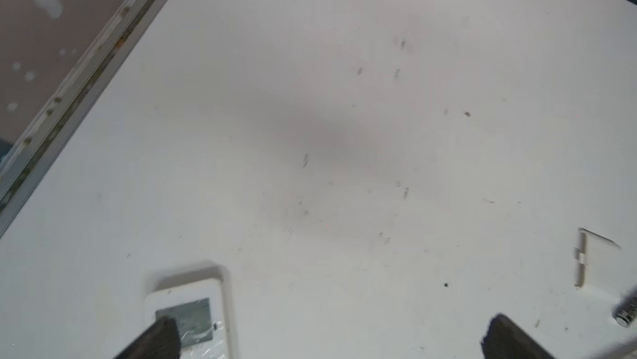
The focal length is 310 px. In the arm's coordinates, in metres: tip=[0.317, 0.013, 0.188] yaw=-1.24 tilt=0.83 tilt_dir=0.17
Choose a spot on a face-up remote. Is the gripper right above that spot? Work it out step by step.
Face-up remote: at (200, 346)
Spot straight below the gripper: (291, 296)
Error right in the picture ≈ -0.065 m
Error up in the picture ≈ -0.029 m
Picture right, in the arm's axes = (cos(yaw), sin(yaw)) = (cos(-1.24), sin(-1.24)) = (0.325, -0.946)
Picture up, in the arm's axes = (-sin(yaw), cos(yaw)) = (0.946, 0.325)
Move = error right * picture right + error up * picture up = -0.065 * (0.325, -0.946) + (-0.029) * (0.946, 0.325) = (-0.049, 0.052) m
Goal = tip + move = (0.317, 0.013) + (-0.049, 0.052) = (0.268, 0.065) m
Distance to move = sqrt((-0.049)^2 + 0.052^2) = 0.071 m
Lined up (within 0.02 m)? 0.071 >= 0.02, so no
